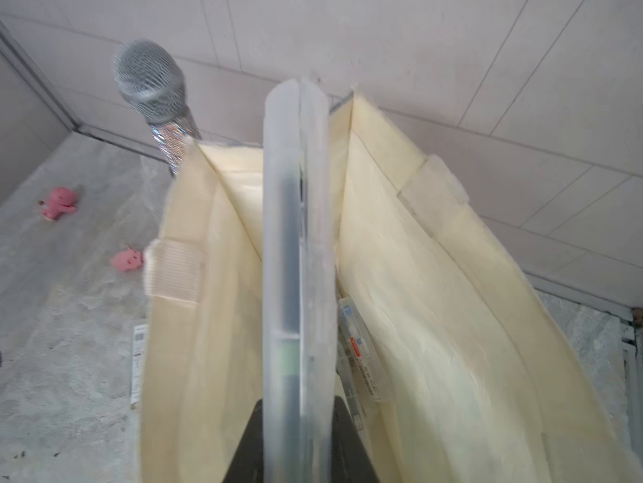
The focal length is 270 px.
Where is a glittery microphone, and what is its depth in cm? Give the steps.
Location: (148, 74)
Opposite edges: (126, 43), (191, 145)
Size in pixels = sqrt((191 - 126)**2 + (145 - 43)**2) = 121 px
Actual size ~ 8.9 cm
Distance from the camera = focal length * actual size / size in pixels = 270 * 8.9 / 121 = 19.9 cm
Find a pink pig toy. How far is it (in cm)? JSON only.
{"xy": [62, 198], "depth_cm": 52.3}
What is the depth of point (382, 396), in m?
0.350
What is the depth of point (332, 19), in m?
0.281
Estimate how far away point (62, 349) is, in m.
0.433
